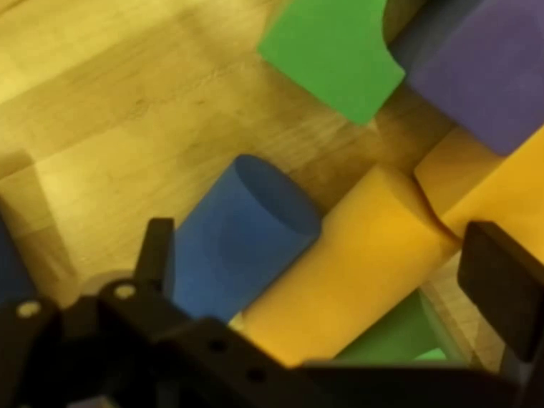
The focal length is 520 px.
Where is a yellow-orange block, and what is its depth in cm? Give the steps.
Position in the image: (376, 254)
Opposite edges: (315, 244), (384, 314)
Apparent size = √((384 − 315)² + (314 − 244)²) = 98 px
Actual size ≈ 3.2 cm
Distance = focal length × actual size / apparent size = 520 × 3.2 / 98 = 17.0 cm
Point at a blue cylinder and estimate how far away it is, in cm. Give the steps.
Position in the image: (248, 229)
Opposite edges: (196, 206), (273, 279)
Apparent size = √((273 − 196)² + (279 − 206)²) = 106 px
Actual size ≈ 3.6 cm
Distance = focal length × actual size / apparent size = 520 × 3.6 / 106 = 17.7 cm
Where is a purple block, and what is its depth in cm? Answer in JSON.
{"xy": [512, 39], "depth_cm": 13.1}
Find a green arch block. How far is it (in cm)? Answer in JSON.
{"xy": [322, 44], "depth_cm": 13.9}
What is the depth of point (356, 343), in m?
0.186
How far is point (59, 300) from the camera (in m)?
0.243
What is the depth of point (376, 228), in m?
0.162
